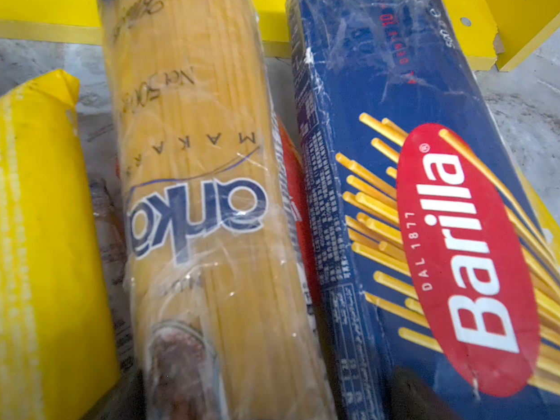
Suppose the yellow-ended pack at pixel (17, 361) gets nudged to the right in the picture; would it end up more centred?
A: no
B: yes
B
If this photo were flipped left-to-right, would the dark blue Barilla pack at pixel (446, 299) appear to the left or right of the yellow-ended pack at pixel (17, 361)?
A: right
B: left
B
